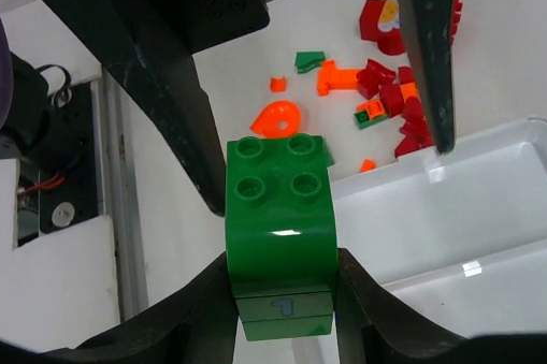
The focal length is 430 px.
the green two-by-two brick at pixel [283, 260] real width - 31 mm
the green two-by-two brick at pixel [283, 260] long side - 69 mm
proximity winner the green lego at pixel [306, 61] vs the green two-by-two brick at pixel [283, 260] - The green two-by-two brick
